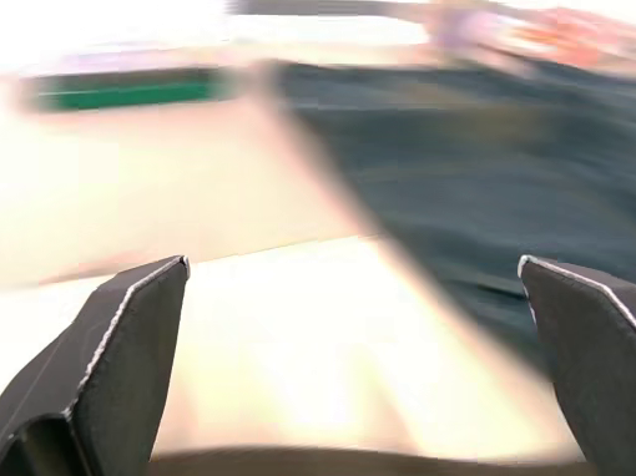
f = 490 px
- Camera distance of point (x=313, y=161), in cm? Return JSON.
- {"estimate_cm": 33.5}
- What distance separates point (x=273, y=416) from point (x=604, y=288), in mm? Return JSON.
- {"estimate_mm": 128}
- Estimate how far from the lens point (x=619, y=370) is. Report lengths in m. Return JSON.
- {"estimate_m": 0.070}
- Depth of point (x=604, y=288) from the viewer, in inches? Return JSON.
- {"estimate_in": 3.0}
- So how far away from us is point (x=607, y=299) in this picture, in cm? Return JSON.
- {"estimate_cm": 7.4}
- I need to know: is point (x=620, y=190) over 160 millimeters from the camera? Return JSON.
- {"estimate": true}
